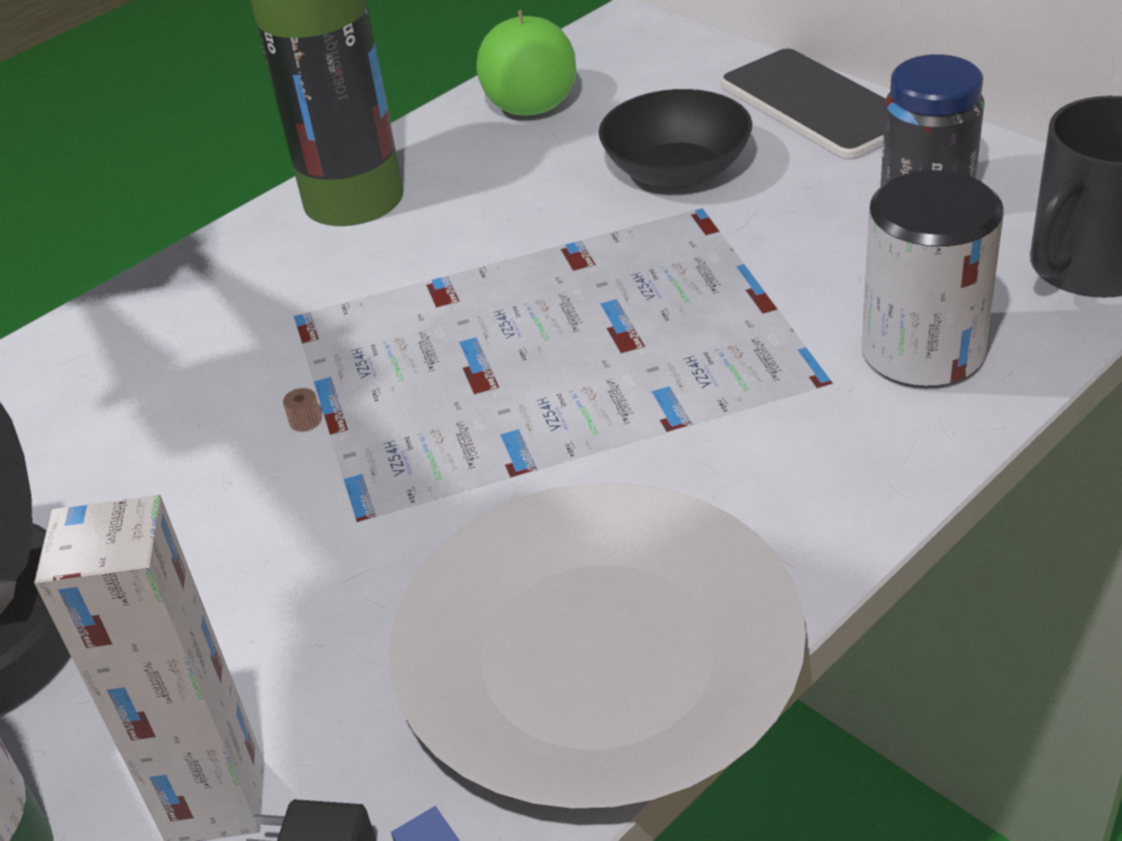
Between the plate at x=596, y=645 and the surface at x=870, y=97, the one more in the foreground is the plate at x=596, y=645.
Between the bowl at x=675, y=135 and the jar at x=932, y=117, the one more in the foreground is the jar.
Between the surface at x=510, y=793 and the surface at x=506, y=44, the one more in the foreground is the surface at x=510, y=793.
